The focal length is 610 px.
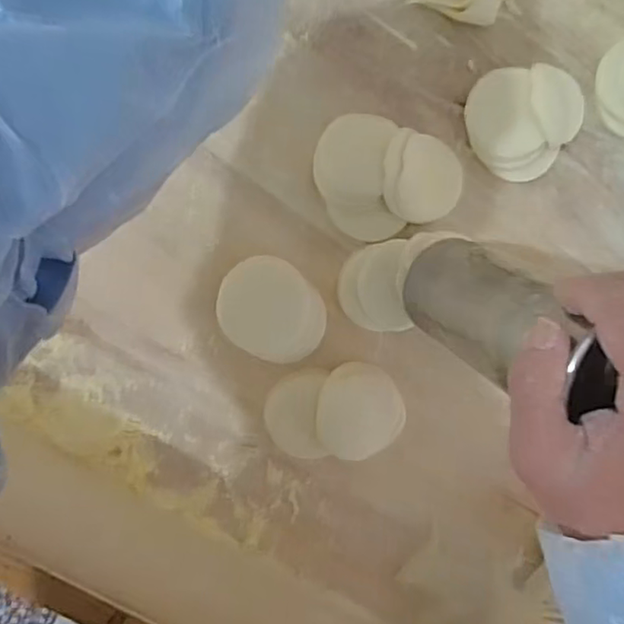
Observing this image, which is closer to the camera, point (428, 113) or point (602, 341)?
point (602, 341)

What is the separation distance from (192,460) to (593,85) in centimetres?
38.1

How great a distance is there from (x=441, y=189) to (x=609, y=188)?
0.416 feet

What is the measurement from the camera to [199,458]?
0.426m

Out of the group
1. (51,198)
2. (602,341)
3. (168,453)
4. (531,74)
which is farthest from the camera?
(168,453)

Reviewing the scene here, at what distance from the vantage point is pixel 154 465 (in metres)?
0.422

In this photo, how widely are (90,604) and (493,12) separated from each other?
0.420m

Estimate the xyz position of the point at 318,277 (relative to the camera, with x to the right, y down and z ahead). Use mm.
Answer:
(5, -24, 414)

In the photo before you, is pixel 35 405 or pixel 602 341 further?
pixel 35 405

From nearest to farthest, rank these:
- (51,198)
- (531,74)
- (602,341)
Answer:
(51,198) → (602,341) → (531,74)

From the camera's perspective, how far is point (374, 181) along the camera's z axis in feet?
1.251

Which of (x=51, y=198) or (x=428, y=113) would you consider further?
(x=428, y=113)

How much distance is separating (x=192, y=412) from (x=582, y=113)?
0.342 m

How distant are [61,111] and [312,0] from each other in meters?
0.290

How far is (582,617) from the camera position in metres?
0.214

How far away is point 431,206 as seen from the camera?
40.9 centimetres

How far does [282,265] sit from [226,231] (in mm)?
48

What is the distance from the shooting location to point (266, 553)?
441 millimetres

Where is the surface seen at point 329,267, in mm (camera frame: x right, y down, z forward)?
(12, -31, 414)

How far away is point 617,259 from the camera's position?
1.431 ft

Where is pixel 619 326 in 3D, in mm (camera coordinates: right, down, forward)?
(109, 5, 214)

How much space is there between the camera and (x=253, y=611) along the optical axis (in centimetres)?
43.1

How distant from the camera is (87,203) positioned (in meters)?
0.167
